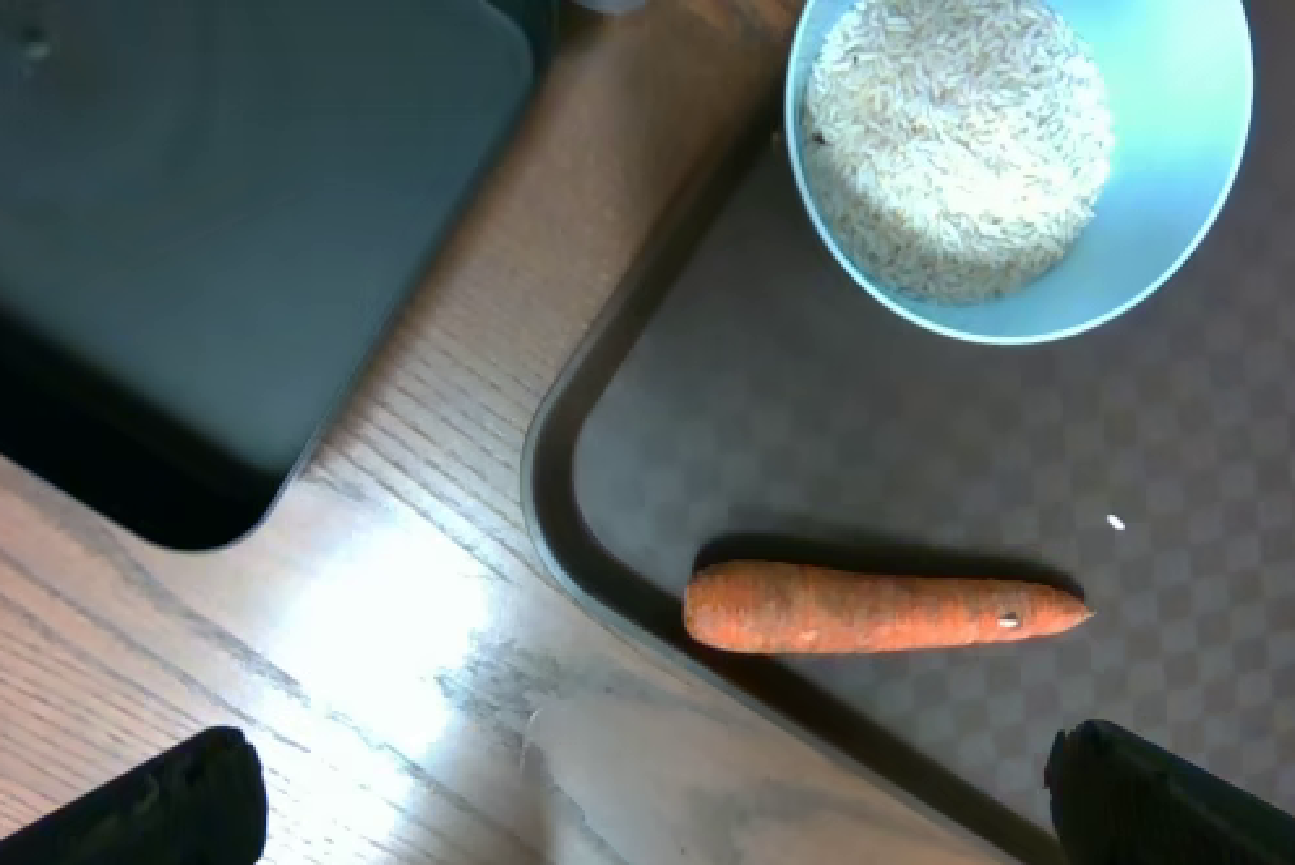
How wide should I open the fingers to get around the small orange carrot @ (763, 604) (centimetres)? About 2.2 cm.
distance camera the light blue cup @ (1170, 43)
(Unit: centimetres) It's roughly 22.6 cm from the lens.
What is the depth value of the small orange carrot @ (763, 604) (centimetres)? 25.2 cm from the camera.
